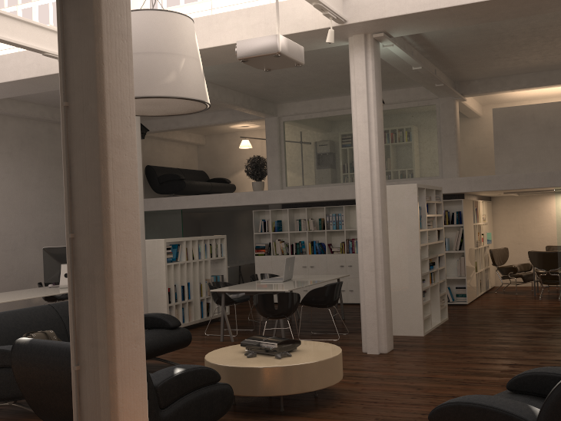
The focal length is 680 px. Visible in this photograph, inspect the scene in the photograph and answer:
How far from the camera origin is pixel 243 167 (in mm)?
23403

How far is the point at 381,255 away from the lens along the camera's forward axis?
1057 cm

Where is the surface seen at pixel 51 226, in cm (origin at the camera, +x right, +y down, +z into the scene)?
(-589, 41, 1781)

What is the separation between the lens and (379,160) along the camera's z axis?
10.6 m

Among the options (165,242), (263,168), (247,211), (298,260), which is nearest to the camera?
(165,242)

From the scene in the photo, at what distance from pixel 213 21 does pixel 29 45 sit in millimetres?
2878

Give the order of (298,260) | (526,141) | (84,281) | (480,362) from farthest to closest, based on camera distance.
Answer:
(298,260) > (526,141) > (480,362) > (84,281)

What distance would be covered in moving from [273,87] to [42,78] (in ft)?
17.5

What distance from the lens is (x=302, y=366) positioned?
733cm

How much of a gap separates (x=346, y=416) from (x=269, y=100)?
38.4ft

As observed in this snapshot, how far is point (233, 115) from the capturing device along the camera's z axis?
1902 centimetres

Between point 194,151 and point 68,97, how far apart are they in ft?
62.7

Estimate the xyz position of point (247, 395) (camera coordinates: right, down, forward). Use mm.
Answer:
(-358, 1985, 7313)

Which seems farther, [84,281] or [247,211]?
[247,211]

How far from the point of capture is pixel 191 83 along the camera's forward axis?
838 cm

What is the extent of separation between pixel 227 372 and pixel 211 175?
16.9 m

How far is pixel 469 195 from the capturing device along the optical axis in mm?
16725

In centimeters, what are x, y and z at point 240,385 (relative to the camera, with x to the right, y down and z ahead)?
(-43, 188, 734)

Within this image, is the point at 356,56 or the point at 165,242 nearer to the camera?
the point at 356,56

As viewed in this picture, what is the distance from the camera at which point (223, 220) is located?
23.7 metres

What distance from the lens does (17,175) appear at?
16.9 m

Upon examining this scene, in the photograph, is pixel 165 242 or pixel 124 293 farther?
pixel 165 242

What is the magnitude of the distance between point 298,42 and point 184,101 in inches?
128
